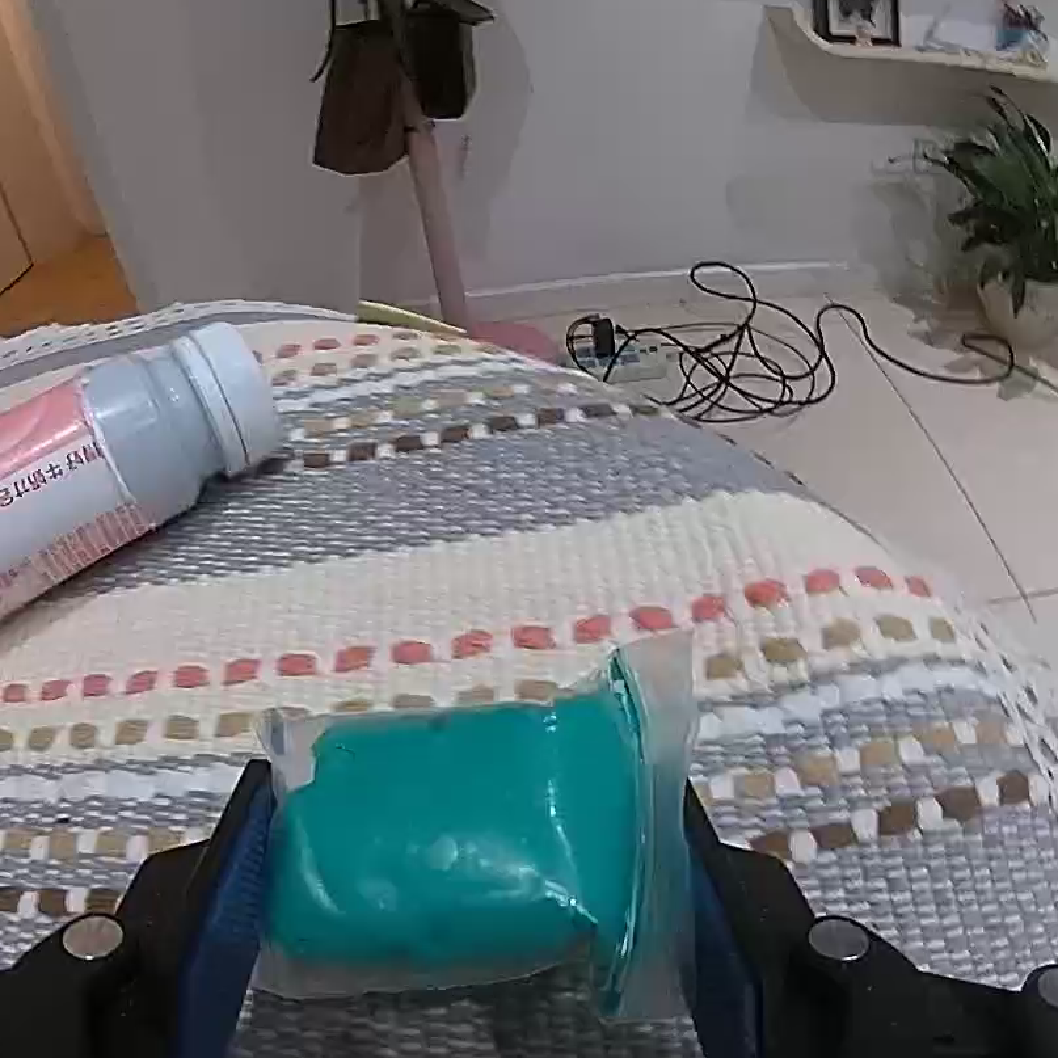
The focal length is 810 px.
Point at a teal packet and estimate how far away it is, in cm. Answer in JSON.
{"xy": [454, 846], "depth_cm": 9.5}
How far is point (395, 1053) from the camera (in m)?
0.12
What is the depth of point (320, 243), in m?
1.54
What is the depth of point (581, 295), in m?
1.61
